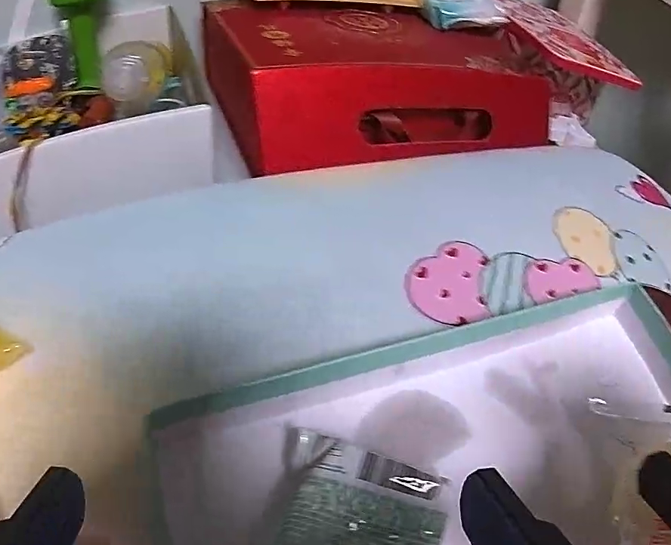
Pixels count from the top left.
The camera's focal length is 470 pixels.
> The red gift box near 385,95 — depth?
Looking through the camera, the red gift box near 385,95 is about 39.0 centimetres away.
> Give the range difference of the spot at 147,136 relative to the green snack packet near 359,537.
Taking the green snack packet near 359,537 as the reference, the spot at 147,136 is farther away by 15.3 centimetres.
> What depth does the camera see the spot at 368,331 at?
The spot at 368,331 is at a depth of 24.1 centimetres.
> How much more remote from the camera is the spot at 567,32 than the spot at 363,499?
The front-to-back separation from the spot at 363,499 back to the spot at 567,32 is 36.7 centimetres.
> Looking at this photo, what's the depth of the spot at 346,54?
Measured from the camera, the spot at 346,54 is 38.5 centimetres away.
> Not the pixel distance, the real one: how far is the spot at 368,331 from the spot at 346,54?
The direct distance between the spot at 368,331 and the spot at 346,54 works out to 26.8 centimetres.
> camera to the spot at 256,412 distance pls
In camera coordinates, the spot at 256,412 has a depth of 19.0 centimetres.
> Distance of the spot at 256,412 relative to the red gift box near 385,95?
Straight-line distance, the red gift box near 385,95 to the spot at 256,412: 30.6 centimetres.
